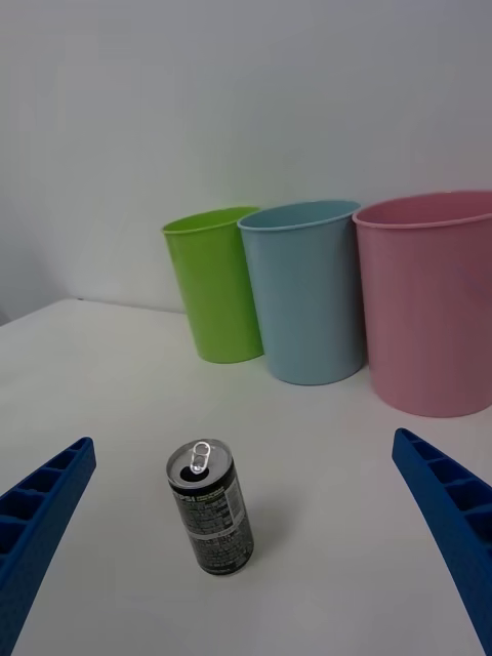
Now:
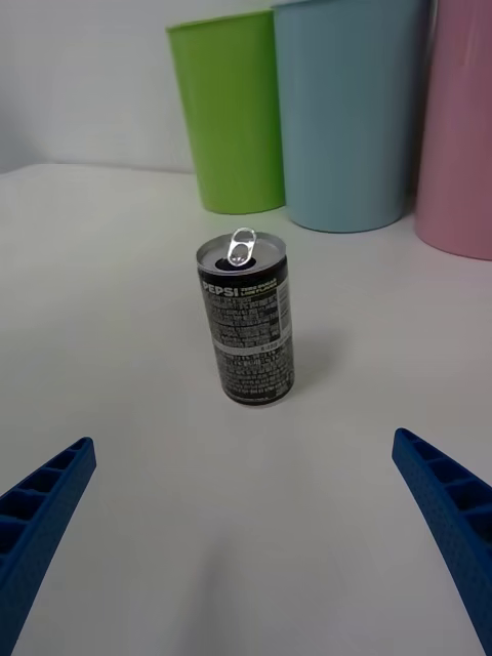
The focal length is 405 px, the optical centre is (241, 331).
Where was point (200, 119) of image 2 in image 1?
[189, 291]
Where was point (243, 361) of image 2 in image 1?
[205, 543]
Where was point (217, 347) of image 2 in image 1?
[187, 531]
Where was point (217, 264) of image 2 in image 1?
[182, 473]
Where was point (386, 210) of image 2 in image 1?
[345, 365]
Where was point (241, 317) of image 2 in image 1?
[199, 514]
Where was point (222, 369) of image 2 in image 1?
[192, 546]
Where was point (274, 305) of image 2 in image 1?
[224, 504]
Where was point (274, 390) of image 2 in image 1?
[233, 562]
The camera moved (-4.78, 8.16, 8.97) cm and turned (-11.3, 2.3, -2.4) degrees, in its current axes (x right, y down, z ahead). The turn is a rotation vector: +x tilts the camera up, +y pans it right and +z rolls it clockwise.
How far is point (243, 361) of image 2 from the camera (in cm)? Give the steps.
Same point in image 1: (205, 543)
Lens distortion: small
Corrected for the turn = (205, 543) rotated by (11.3, -2.3, 2.4) degrees = (185, 449)
Shift in y = 449 - 361 = 88 px
Pixels from centre = 449 - 331 = 118 px
Depth = (focal length * move down - pixels from centre * move ahead) / shift = (405 * 8.16 - 118 * 8.97) / 88 = (3304.8 - 1058.46) / 88 = 2246.34 / 88 = 25.5 cm
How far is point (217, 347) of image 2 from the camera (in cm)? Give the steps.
Same point in image 1: (187, 531)
Lens distortion: small
Corrected for the turn = (187, 531) rotated by (11.3, -2.3, 2.4) degrees = (169, 438)
Shift in y = 438 - 347 = 91 px
Pixels from centre = 438 - 331 = 107 px
Depth = (focal length * move down - pixels from centre * move ahead) / shift = (405 * 8.16 - 107 * 8.97) / 91 = (3304.8 - 959.79) / 91 = 2345.01 / 91 = 25.8 cm
